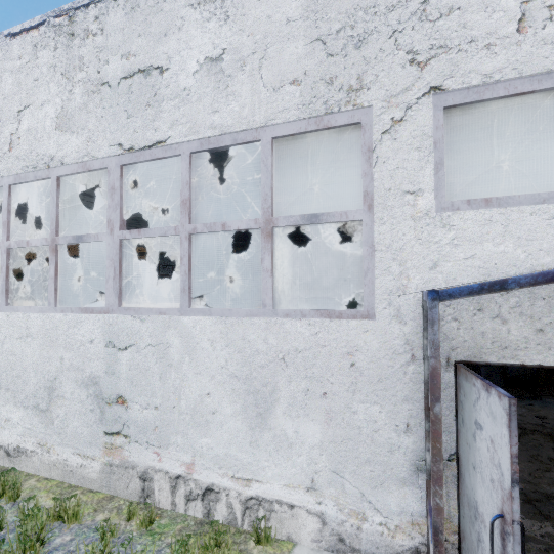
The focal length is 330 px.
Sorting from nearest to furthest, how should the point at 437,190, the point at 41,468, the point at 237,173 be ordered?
the point at 437,190 < the point at 41,468 < the point at 237,173

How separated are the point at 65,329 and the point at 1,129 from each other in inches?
160

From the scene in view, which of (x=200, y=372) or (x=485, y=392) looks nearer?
(x=485, y=392)

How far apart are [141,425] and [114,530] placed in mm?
1228

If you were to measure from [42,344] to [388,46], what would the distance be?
6.80 m

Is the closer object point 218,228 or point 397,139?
point 397,139

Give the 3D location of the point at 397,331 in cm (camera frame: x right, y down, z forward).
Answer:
(135, 61, 356)

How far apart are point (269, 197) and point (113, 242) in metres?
2.72

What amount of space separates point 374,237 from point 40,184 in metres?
13.4

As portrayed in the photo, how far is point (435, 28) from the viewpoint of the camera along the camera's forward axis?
3.56 metres

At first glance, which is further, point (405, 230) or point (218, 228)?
point (218, 228)

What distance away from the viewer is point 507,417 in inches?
86.2

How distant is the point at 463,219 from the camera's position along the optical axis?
335 cm

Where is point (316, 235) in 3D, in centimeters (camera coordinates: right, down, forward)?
(279, -284, 2226)

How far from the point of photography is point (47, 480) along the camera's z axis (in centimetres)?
552

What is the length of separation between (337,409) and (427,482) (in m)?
1.14

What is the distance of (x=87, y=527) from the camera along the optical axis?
4354 millimetres

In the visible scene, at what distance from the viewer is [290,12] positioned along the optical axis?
4263mm

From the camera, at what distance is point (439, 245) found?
3.43m

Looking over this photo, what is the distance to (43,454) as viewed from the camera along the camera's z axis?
5.67 metres

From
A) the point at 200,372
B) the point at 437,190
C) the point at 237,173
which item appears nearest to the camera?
the point at 437,190

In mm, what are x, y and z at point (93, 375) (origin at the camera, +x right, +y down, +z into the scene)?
(-2854, 1549, 5311)

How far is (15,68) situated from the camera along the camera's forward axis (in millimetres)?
6412
